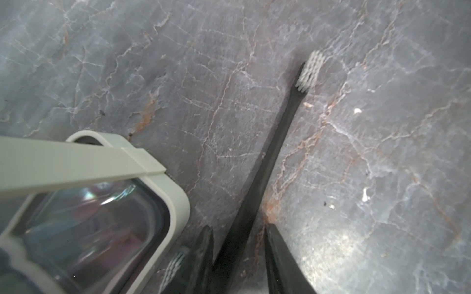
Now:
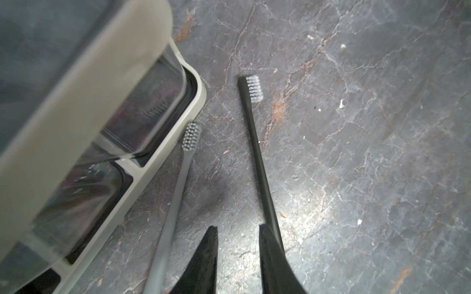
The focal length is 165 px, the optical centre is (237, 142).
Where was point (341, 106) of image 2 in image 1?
[366, 198]
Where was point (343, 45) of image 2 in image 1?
[357, 110]
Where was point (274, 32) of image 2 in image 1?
[258, 105]
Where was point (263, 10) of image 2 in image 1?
[241, 78]
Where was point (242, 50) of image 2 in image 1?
[218, 132]
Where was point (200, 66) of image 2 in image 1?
[167, 159]
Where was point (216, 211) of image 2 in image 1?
out of view
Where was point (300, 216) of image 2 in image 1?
out of view
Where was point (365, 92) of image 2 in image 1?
[401, 175]
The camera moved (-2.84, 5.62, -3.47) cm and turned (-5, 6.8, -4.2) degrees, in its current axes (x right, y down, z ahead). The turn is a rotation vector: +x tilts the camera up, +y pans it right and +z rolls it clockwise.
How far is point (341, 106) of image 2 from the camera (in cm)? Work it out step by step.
Same point in image 1: (366, 198)
Lens distortion: small
Corrected for the turn = (366, 198) rotated by (5, -6.8, 4.2) degrees = (331, 186)
Parallax in y = 186 - 106 = 80 px
Pixels from centre = 186 - 142 = 44 px
Depth = (focal length * move down - pixels from centre * move ahead) / parallax = (165 * 5.62 - 44 * (-3.47)) / 80 = (927.3 - (-152.68)) / 80 = 1079.98 / 80 = 13.5 cm
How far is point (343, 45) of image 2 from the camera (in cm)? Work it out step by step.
Same point in image 1: (357, 110)
Lens distortion: small, but non-square pixels can throw off triangulation
Depth ~ 14.3 cm
